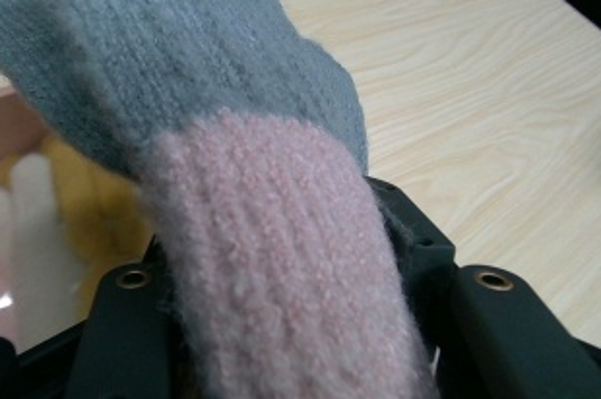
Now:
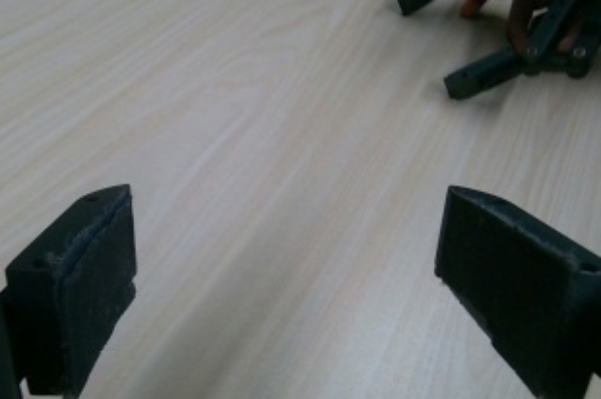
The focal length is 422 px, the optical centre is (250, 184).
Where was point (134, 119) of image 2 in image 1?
[447, 151]
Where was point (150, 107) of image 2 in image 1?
[456, 147]
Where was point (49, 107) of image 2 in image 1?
[398, 124]
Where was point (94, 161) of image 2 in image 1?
[425, 169]
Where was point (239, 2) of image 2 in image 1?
[511, 95]
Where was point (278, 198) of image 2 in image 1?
[533, 237]
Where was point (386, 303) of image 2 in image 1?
[599, 332]
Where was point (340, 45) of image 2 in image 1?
[579, 151]
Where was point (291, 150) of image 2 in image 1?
[542, 210]
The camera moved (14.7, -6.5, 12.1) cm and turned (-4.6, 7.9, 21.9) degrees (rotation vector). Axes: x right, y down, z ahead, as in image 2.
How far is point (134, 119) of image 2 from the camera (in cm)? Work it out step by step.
Match in image 1: (447, 151)
Lens distortion: small
Without the rotation = (447, 151) rotated by (4.6, -7.9, -21.9) degrees = (352, 62)
Disparity in x = 352 - 134 = 218 px
Pixels from centre = 352 - 250 = 102 px
Depth = (focal length × move right - pixels from centre × move ahead) / disparity = (422 × 14.7 - 102 × 12.1) / 218 = (6203.4 - 1234.2) / 218 = 4969.2 / 218 = 22.8 cm
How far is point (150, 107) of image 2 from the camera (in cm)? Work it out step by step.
Match in image 1: (456, 147)
Lens distortion: small
Without the rotation = (456, 147) rotated by (4.6, -7.9, -21.9) degrees = (359, 55)
Disparity in x = 359 - 150 = 209 px
Pixels from centre = 359 - 250 = 109 px
Depth = (focal length × move right - pixels from centre × move ahead) / disparity = (422 × 14.7 - 109 × 12.1) / 209 = (6203.4 - 1318.9) / 209 = 4884.5 / 209 = 23.4 cm
